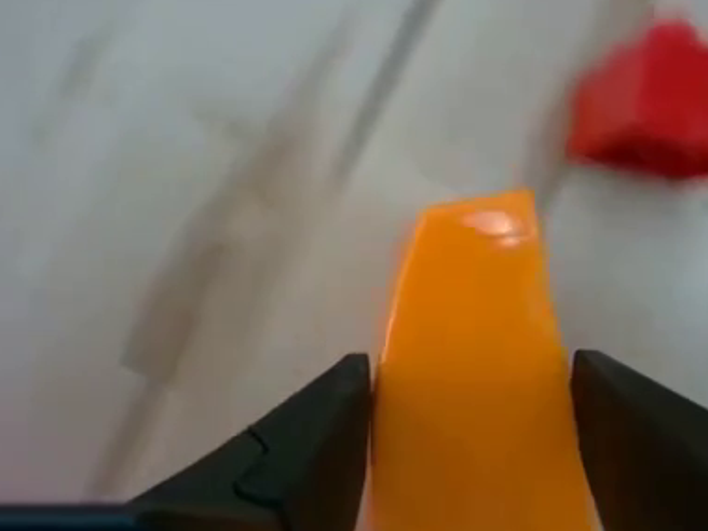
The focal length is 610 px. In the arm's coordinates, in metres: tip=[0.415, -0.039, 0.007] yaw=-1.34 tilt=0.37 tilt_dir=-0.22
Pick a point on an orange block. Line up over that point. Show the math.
Orange block: at (483, 524)
Where the gripper would land: (476, 376)
Gap right in the image ≈ -0.001 m
Gap up in the image ≈ -0.023 m
Image right, in the arm's axes = (cos(yaw), sin(yaw)) = (cos(-1.34), sin(-1.34)) = (0.229, -0.973)
Image up, in the arm's axes = (-sin(yaw), cos(yaw)) = (0.973, 0.229)
Move = gap right × image right + gap up × image up = -0.001 × (0.229, -0.973) + (-0.023) × (0.973, 0.229) = (-0.023, -0.004) m
New position = tip + move = (0.415, -0.039) + (-0.023, -0.004) = (0.392, -0.043) m
Distance to move = √((-0.023)² + (-0.004)²) = 0.023 m
Lined up already (within 0.02 m)? 0.023 ≥ 0.02, so no
